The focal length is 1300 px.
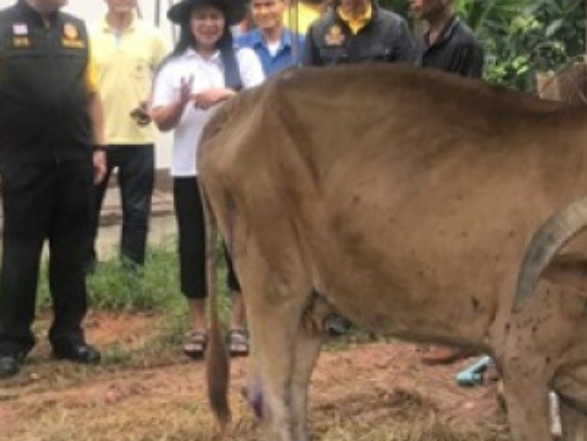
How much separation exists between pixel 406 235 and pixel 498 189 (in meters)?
0.33

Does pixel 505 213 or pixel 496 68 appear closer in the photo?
pixel 505 213

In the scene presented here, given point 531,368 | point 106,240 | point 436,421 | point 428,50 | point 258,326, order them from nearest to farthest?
point 531,368 < point 258,326 < point 436,421 < point 428,50 < point 106,240

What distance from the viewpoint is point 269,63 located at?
7.30 m

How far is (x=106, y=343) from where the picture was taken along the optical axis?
24.3 ft

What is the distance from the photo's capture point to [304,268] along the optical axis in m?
4.47

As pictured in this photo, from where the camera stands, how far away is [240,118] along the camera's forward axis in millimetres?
4625

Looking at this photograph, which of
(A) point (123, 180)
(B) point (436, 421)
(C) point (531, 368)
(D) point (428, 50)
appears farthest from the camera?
(A) point (123, 180)

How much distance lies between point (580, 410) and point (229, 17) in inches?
136

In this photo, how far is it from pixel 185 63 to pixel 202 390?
1.70 metres

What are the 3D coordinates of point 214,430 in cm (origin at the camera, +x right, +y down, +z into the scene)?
(-33, 89, 550)

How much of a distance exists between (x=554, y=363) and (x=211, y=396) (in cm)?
144

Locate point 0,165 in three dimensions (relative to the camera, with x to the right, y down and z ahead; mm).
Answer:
(-1482, -278, 6546)

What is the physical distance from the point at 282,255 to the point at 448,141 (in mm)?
710

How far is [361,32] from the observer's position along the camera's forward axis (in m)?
6.58

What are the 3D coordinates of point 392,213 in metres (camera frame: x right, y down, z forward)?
(0.32, -0.02, 4.19)

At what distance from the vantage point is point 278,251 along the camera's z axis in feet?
14.7

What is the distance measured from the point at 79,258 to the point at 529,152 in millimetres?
3399

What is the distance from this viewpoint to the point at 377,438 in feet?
17.3

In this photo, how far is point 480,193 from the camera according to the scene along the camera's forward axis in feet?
13.3

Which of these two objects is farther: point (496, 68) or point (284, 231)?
point (496, 68)

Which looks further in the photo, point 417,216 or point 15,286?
point 15,286

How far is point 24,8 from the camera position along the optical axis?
257 inches
